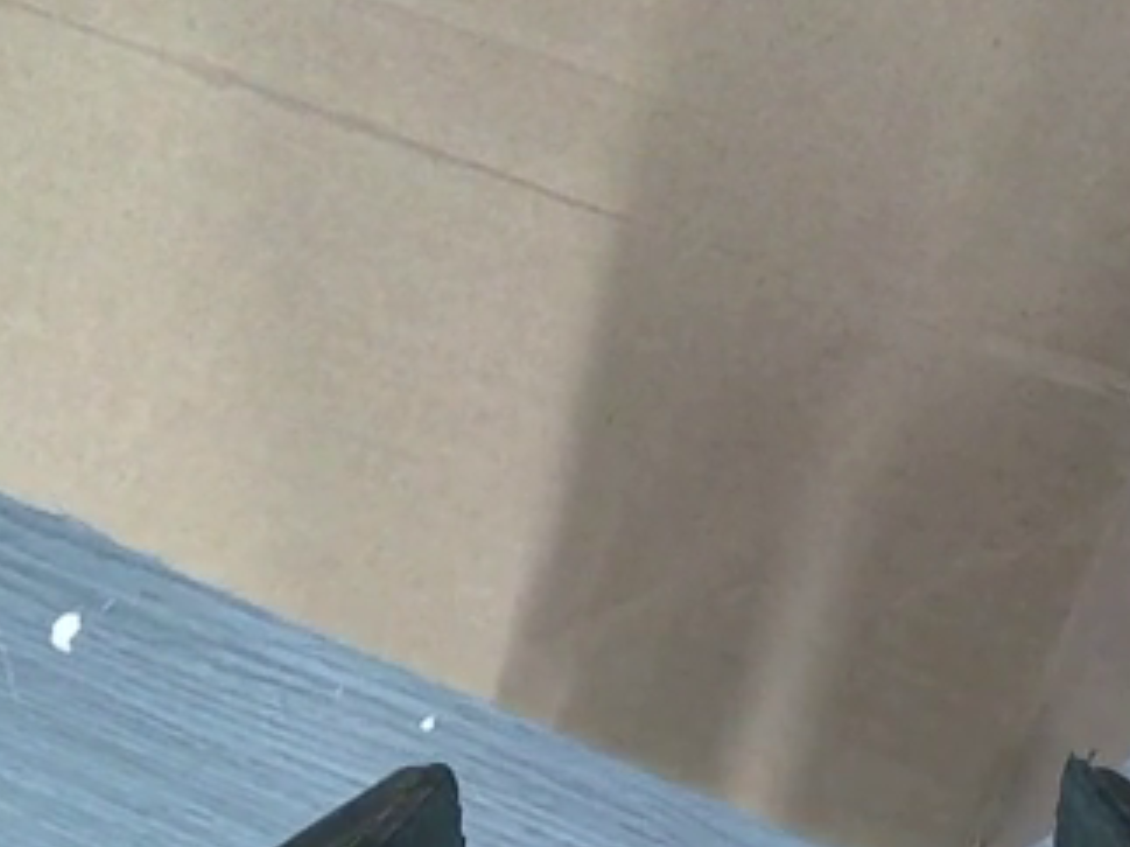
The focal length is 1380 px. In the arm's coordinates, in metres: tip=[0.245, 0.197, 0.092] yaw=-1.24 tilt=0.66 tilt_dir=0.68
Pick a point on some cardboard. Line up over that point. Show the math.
Cardboard: at (617, 239)
Spot straight below the gripper: (754, 772)
Error right in the image ≈ -0.014 m
Error up in the image ≈ 0.057 m
Image right, in the arm's axes = (cos(yaw), sin(yaw)) = (cos(-1.24), sin(-1.24)) = (0.325, -0.946)
Image up, in the arm's axes = (-sin(yaw), cos(yaw)) = (0.946, 0.325)
Move = error right × image right + error up × image up = -0.014 × (0.325, -0.946) + 0.057 × (0.946, 0.325) = (0.049, 0.032) m
Target = tip + move = (0.245, 0.197) + (0.049, 0.032) = (0.294, 0.229) m
Distance to move = √(0.049² + 0.032²) = 0.059 m
Lined up before the move (within 0.02 m)? 0.059 ≥ 0.02, so no
